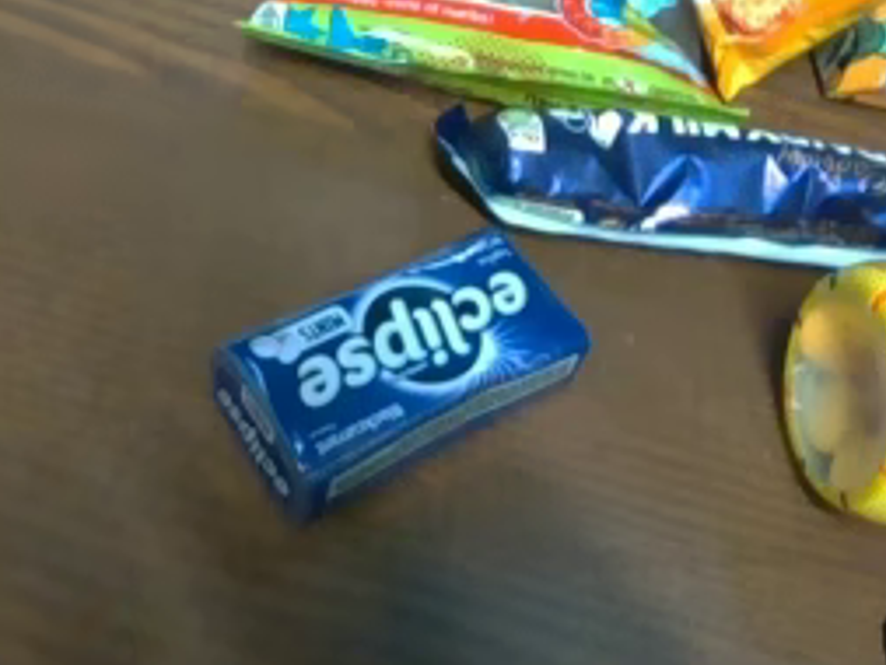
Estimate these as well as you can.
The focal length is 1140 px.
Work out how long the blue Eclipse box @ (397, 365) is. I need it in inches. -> about 3.1 in
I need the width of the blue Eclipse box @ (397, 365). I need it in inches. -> about 1.5 in
